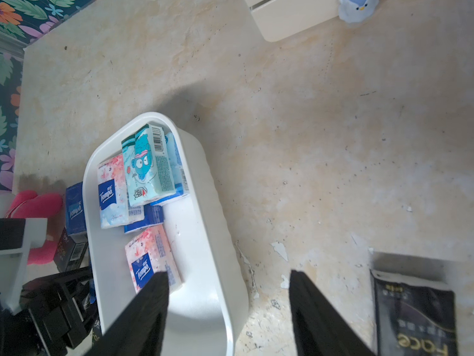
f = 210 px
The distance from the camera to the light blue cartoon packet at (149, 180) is 22.0 cm.
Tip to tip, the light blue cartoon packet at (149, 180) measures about 7.5 cm.
